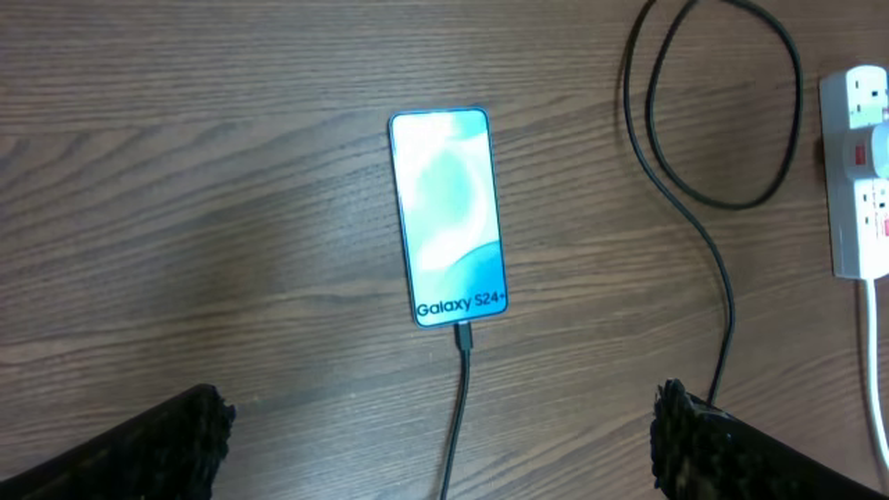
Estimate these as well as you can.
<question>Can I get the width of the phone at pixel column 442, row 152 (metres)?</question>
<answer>It measures about 0.075 m.</answer>
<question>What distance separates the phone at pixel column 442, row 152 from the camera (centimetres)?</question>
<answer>It's about 33.2 cm away.</answer>
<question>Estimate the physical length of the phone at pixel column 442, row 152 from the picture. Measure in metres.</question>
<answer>That's around 0.157 m.</answer>
